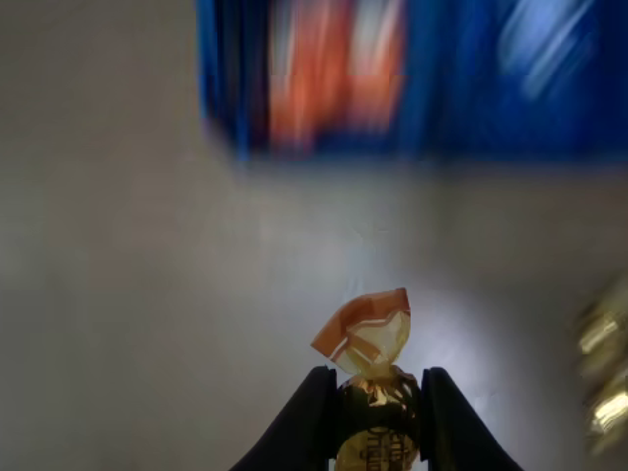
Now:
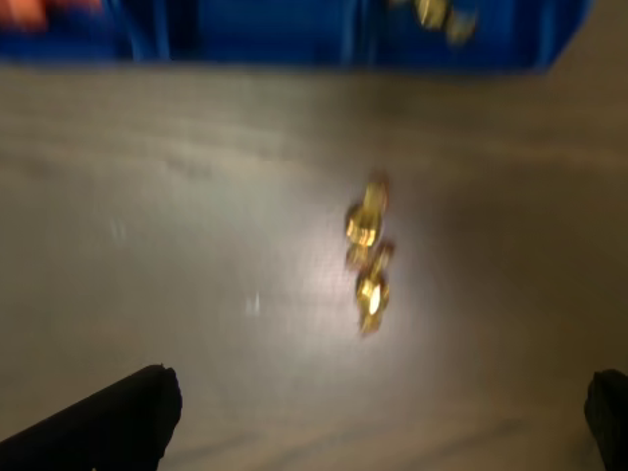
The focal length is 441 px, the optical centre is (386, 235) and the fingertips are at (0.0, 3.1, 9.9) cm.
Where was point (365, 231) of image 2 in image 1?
[604, 340]
